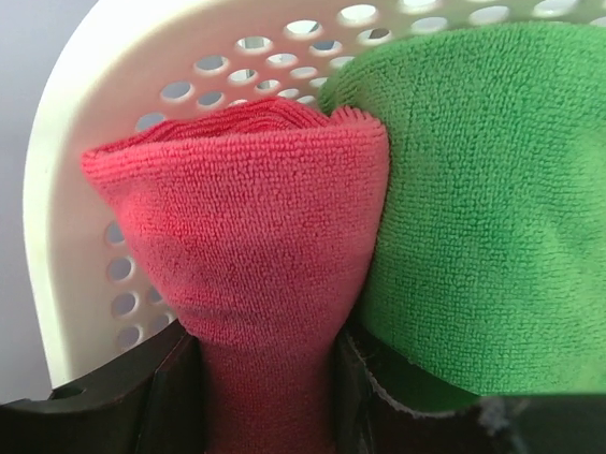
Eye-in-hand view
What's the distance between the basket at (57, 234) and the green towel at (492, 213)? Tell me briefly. Best guess: 10.5 cm.
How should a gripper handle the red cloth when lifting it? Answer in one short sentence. Pinch it firmly and lift it straight up so it doesn't snag on anything.
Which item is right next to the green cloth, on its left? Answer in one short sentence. The red cloth is next to the green cloth, on its left.
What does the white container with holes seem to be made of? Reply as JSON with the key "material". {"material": "plastic"}
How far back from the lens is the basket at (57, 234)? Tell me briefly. The depth is 10.6 cm.
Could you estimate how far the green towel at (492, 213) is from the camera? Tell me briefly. Depth: 8.8 cm.
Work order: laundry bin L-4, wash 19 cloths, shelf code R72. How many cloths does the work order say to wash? 19 cloths
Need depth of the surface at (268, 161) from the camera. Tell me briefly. 7.9 cm or so.
